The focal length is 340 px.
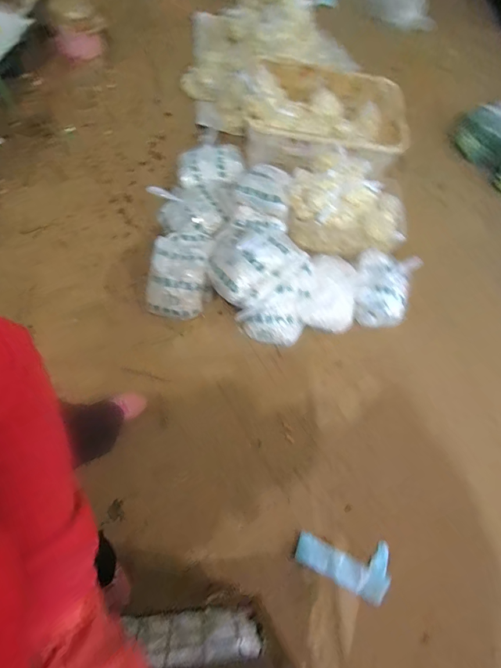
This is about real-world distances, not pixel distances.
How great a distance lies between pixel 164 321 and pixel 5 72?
1.57m

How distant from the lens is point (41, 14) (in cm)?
168.3

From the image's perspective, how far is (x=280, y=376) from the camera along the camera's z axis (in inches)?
51.53

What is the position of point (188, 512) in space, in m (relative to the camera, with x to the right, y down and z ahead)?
(-0.199, 0.567, 1.088)

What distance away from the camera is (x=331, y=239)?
1415 mm

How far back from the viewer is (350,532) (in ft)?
3.72

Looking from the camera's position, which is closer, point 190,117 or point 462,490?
point 462,490

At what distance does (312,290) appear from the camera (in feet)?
4.38

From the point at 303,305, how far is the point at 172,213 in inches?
25.92

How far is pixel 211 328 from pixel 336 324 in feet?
1.61

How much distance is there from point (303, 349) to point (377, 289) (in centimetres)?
37.3

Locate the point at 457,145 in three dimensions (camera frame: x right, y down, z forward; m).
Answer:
(1.162, -1.060, 1.925)

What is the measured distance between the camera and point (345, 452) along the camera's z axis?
1240 millimetres

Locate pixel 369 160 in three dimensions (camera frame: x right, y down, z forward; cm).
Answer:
(47.5, -68.9, 136.1)

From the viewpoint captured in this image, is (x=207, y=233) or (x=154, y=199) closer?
(x=207, y=233)

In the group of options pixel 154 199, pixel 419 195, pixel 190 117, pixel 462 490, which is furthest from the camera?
pixel 419 195

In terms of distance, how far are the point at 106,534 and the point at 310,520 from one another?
63.7cm

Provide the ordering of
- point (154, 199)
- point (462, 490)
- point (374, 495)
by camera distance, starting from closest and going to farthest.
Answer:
1. point (374, 495)
2. point (462, 490)
3. point (154, 199)

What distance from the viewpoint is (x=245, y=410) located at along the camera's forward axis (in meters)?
1.25

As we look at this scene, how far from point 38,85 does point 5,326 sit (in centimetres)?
217.0

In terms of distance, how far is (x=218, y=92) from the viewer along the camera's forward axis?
1780mm

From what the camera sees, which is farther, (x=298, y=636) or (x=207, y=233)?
(x=207, y=233)

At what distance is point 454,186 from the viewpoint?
1.96 m
